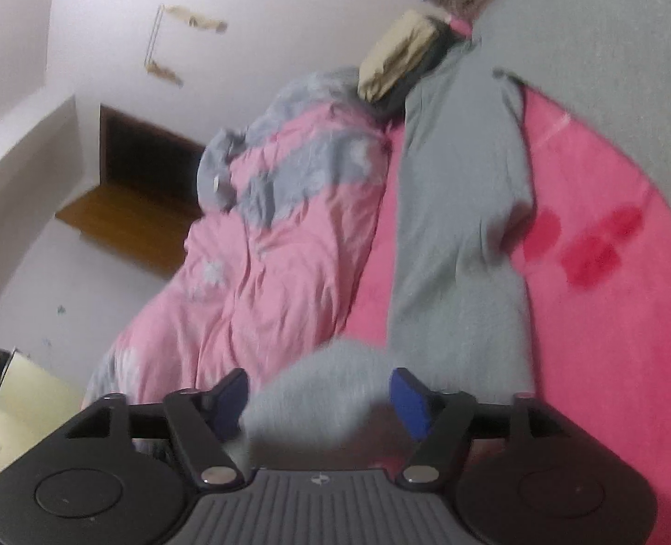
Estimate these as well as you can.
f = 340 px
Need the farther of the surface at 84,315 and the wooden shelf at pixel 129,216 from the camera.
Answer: wooden shelf at pixel 129,216
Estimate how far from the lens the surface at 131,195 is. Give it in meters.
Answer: 2.43
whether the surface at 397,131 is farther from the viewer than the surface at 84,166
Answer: no
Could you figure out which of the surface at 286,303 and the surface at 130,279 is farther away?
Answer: surface at 130,279
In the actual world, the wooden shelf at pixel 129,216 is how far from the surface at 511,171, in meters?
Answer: 2.68
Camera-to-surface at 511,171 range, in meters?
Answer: 0.30
